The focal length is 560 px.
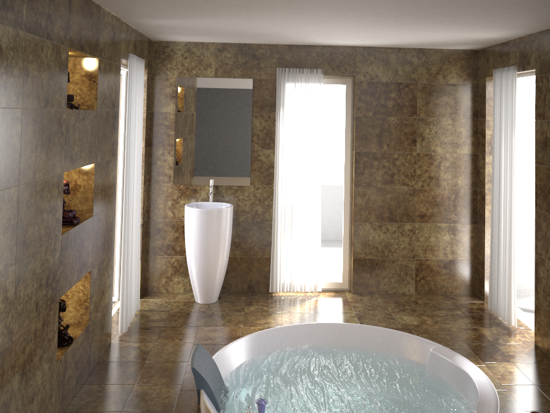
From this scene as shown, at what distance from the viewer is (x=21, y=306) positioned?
2831 millimetres

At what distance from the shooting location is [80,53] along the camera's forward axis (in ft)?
11.3

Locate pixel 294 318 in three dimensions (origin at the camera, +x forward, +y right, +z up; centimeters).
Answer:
(518, 18, -95)

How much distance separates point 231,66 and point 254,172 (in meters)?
1.09

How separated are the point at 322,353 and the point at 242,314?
3.88 feet

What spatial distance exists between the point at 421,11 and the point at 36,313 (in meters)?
2.89

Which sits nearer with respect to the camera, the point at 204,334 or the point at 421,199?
the point at 204,334

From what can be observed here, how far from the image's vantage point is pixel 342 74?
5.50 metres

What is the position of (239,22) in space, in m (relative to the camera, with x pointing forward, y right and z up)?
(4.19, -0.28, 1.42)

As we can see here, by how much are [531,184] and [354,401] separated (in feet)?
9.71

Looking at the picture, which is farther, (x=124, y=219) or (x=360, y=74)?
(x=360, y=74)

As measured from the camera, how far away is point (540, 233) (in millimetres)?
4470

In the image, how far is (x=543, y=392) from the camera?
3.94 m

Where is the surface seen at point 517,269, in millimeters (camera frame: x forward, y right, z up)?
(5548, 2344, -588)

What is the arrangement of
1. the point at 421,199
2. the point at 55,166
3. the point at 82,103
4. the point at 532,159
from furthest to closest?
1. the point at 421,199
2. the point at 532,159
3. the point at 82,103
4. the point at 55,166

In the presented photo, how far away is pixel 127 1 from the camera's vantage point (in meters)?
3.46

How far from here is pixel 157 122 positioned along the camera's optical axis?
5.54 metres

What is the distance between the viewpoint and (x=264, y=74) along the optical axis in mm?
5483

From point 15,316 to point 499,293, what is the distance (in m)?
4.03

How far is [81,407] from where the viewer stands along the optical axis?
12.1 ft

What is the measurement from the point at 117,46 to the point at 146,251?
90.4 inches

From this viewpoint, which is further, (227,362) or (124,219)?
(124,219)

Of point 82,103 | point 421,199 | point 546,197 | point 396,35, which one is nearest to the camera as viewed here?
point 82,103
